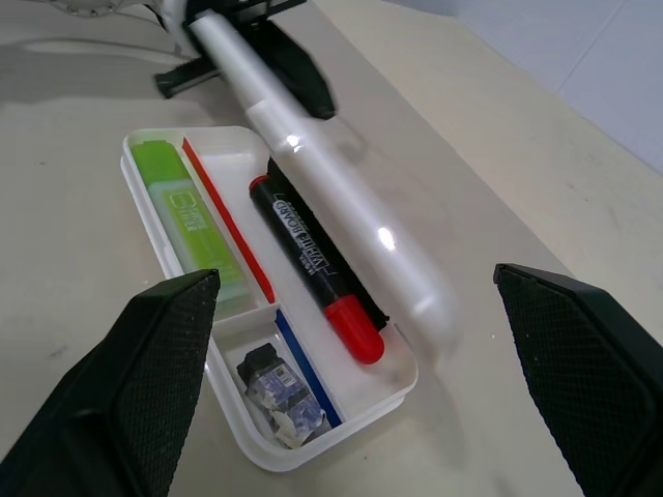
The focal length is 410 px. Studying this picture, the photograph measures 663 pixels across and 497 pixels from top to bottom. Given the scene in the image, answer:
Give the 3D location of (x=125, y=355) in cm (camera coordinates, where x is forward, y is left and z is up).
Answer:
(6.2, 3.1, -1.6)

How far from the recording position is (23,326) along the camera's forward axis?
178mm

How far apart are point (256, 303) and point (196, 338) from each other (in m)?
0.131

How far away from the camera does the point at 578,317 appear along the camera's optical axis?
7.1 centimetres

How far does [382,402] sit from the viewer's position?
20.4 centimetres

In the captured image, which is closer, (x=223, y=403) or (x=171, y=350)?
(x=171, y=350)

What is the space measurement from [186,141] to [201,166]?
0.078 feet

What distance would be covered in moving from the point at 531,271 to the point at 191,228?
0.586ft

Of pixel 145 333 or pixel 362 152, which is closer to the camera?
pixel 145 333

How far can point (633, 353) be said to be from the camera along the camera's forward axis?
0.199 ft

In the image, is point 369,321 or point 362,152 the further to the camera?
point 362,152

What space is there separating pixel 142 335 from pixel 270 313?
0.499 feet

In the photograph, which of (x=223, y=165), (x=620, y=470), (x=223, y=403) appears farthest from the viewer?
(x=223, y=165)

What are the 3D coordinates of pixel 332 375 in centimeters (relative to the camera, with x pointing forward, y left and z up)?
(21.5, -0.3, -6.7)

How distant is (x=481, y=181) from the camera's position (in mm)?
430

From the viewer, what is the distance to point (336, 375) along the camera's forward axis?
0.215 metres

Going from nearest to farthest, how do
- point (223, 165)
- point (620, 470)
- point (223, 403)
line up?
point (620, 470) < point (223, 403) < point (223, 165)

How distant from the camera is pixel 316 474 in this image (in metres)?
0.179

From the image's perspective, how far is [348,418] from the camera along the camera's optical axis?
196 mm

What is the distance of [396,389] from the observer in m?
0.219

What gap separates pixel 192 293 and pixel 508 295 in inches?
2.82

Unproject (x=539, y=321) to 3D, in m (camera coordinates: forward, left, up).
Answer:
(0.083, -0.043, -0.015)

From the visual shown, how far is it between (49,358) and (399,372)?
6.67 inches
